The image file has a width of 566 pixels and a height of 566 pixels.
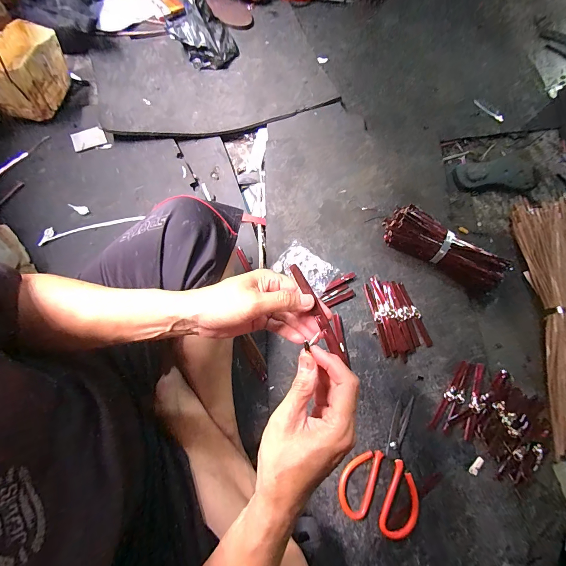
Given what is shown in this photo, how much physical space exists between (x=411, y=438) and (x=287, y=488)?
0.391 metres

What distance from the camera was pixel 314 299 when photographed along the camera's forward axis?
12.23 inches

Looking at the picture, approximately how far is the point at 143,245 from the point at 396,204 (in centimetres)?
55.6

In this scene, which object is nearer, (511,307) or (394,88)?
(511,307)

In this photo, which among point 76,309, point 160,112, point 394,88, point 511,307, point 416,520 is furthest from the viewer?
point 394,88

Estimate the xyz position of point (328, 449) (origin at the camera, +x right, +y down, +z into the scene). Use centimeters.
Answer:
(3.6, 13.5, 24.1)

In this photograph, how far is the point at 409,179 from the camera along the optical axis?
735 mm

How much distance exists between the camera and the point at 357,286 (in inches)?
24.61

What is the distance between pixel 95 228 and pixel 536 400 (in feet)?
3.118

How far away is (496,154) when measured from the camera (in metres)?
0.807

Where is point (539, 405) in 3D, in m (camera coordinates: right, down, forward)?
(0.500, 0.239, 0.584)

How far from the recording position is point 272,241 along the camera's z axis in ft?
2.155

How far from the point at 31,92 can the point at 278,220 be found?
1.902 feet

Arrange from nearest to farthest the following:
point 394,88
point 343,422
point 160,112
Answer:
point 343,422 < point 160,112 < point 394,88

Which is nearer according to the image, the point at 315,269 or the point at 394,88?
the point at 315,269

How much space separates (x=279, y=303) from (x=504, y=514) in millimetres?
562

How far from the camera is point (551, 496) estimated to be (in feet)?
1.773

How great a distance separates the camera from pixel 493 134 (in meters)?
0.818

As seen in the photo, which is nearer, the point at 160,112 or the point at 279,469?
the point at 279,469

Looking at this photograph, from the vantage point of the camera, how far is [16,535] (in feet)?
0.644

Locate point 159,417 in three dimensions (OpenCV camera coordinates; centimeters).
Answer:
(-18.6, 20.3, 45.0)

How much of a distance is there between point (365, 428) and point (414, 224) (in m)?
0.416

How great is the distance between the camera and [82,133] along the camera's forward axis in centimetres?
68.7
